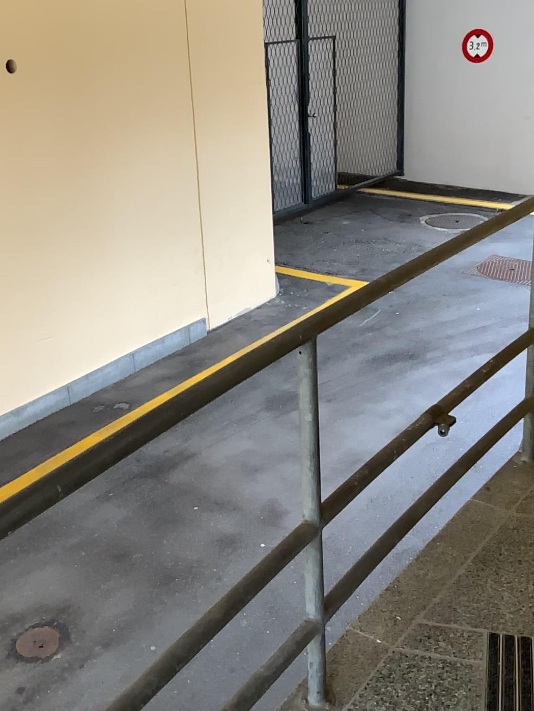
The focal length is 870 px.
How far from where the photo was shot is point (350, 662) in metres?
2.17

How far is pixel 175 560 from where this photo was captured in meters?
4.10

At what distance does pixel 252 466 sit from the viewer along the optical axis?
4883mm

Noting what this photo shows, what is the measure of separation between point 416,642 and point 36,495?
1.34 meters

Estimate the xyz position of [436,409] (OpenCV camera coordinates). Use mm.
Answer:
(465, 147, 2408)

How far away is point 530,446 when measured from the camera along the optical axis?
3.07 m

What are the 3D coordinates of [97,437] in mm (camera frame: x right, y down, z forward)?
(-247, 120, 1280)

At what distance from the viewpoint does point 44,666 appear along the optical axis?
3.51 m

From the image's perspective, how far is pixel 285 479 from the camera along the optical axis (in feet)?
15.6

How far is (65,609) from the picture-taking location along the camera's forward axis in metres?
3.83

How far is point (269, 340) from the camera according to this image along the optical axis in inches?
65.0

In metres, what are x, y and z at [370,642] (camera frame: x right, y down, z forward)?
(0.26, 0.71, 2.24)

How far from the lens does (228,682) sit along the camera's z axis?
3044mm
